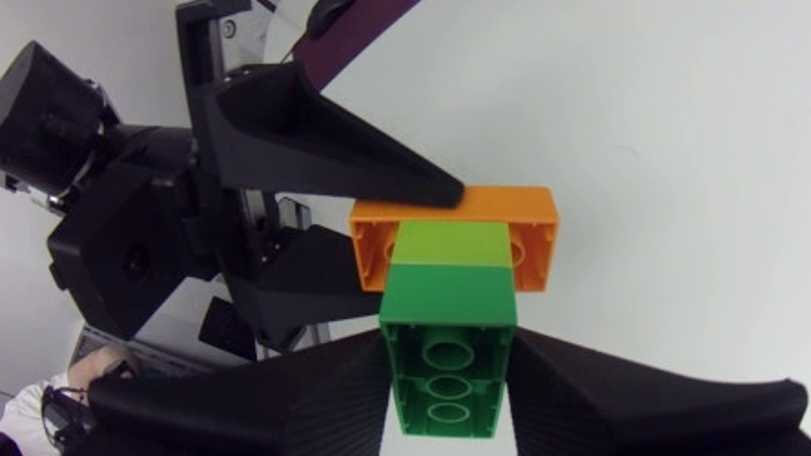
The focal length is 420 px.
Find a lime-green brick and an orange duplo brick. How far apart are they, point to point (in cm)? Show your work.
Lime-green brick: pixel (436, 241), depth ≈ 11.8 cm
Orange duplo brick: pixel (520, 205), depth ≈ 13.2 cm
Gap across the image ≈ 2.9 cm
Depth gap = 13.2 − 11.8 = 1.4 cm
Straight-line distance = √(gap across the image² + depth gap²) = √(2.9² + 1.4²) = 3.2 cm
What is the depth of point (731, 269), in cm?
21.5
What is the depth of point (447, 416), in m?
0.12
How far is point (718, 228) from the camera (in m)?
0.23
